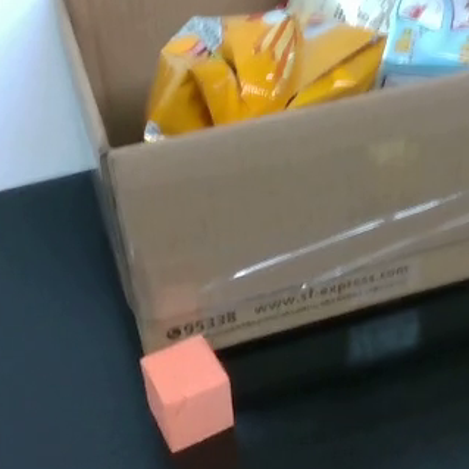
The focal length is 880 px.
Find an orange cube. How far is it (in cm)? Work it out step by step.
Location: (187, 381)
Edge pixels: (170, 347), (207, 436)
Apparent size = √((207 - 170)² + (436 - 347)²) = 96 px
Real size ≈ 4.9 cm
Distance from the camera = focal length × real size / apparent size = 880 × 4.9 / 96 = 44.9 cm
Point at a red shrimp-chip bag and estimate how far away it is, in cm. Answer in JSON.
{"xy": [462, 5], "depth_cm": 54.2}
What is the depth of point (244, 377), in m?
0.49
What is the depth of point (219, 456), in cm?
45.3
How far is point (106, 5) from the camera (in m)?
0.58
